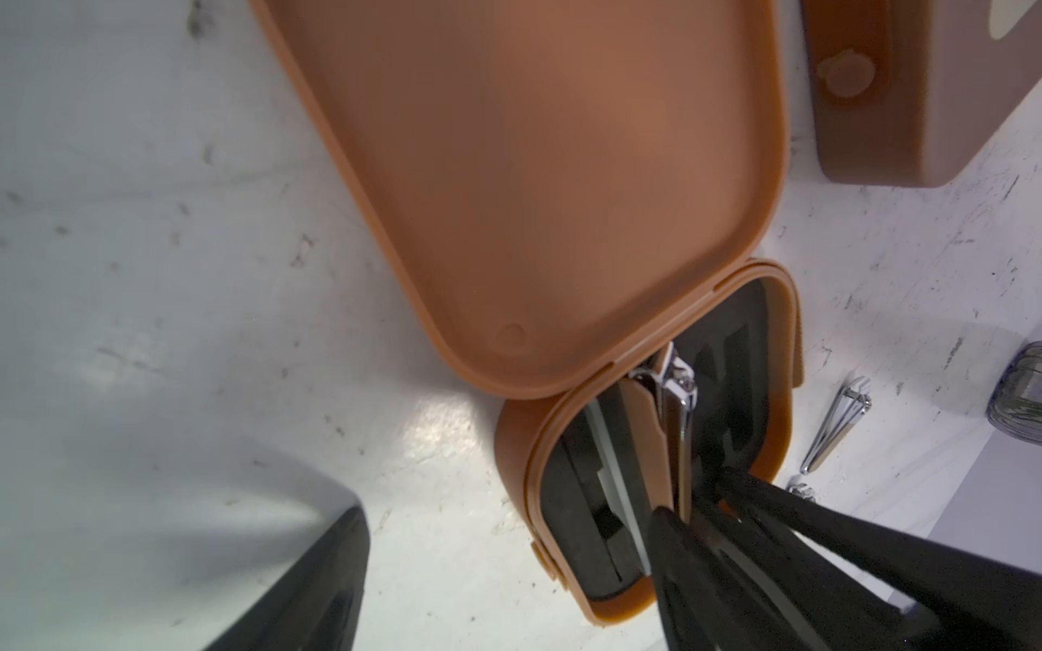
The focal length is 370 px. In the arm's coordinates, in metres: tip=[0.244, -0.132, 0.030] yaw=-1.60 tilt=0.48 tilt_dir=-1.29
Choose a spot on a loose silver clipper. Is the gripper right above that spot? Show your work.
Loose silver clipper: pixel (834, 429)
Where the gripper would land: (486, 480)
Error right in the image ≈ 0.210 m
Error up in the image ≈ -0.045 m, ignoring height (the point only appears above the landing spot because of the viewpoint)
Image right, in the arm's axes = (cos(yaw), sin(yaw)) = (cos(-1.60), sin(-1.60)) = (-0.029, -1.000)
Image up, in the arm's axes = (-sin(yaw), cos(yaw)) = (1.000, -0.029)
Move = error right × image right + error up × image up = 0.210 × (-0.029, -1.000) + (-0.045) × (1.000, -0.029) = (-0.051, -0.209) m
Goal = tip + move = (0.244, -0.132) + (-0.051, -0.209) = (0.193, -0.341) m
Distance to move = √((-0.051)² + (-0.209)²) = 0.215 m
Lined up (within 0.02 m)? 0.215 ≥ 0.02, so no
